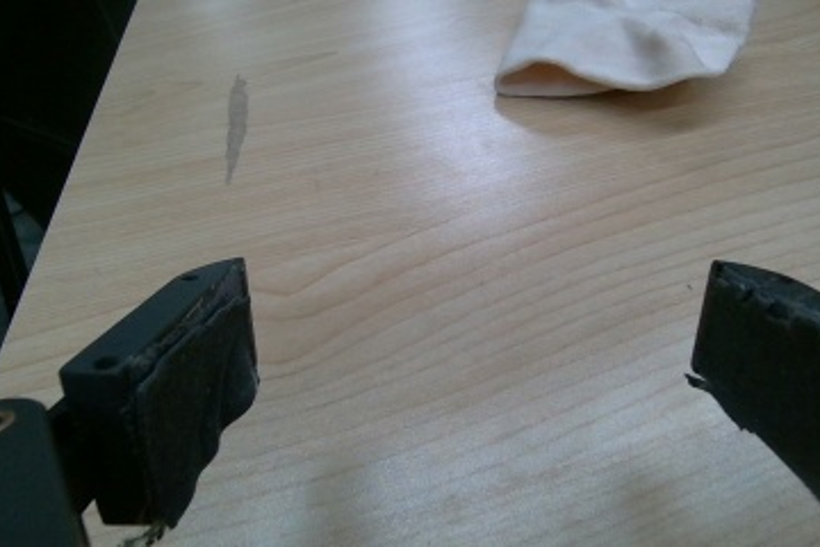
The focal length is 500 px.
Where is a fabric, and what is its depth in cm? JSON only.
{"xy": [593, 46], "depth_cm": 20.1}
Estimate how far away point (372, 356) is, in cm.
13.7
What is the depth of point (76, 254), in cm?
17.8
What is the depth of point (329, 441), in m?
0.122
